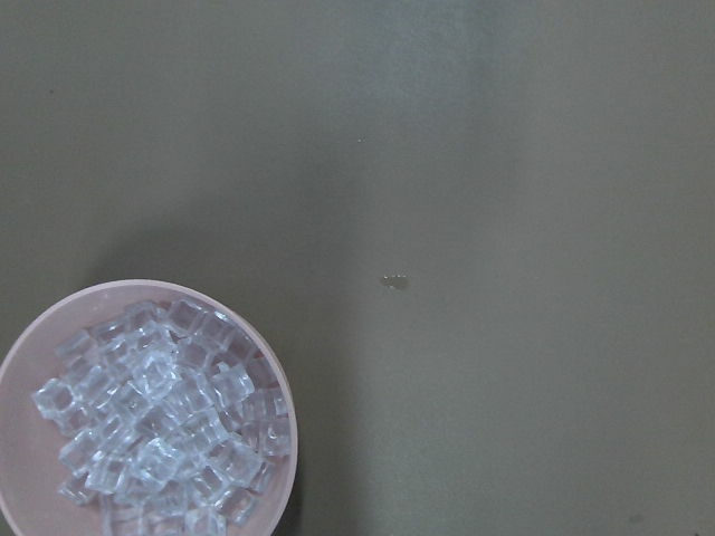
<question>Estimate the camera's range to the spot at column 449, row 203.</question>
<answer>About 16.0 in.</answer>
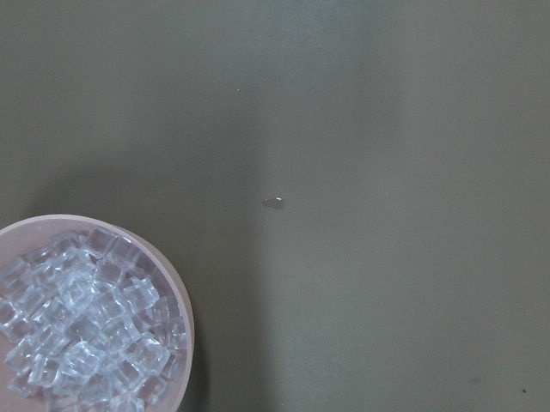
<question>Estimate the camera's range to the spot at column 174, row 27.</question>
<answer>About 15.3 in.</answer>
